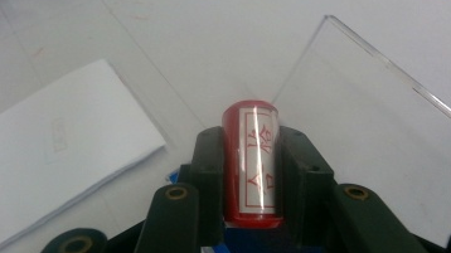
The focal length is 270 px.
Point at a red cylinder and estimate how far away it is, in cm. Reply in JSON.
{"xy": [252, 212], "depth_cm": 8.7}
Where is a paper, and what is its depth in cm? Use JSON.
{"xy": [49, 150], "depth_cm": 20.4}
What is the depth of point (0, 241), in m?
0.175
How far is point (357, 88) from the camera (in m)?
0.237
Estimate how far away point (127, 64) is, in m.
0.252
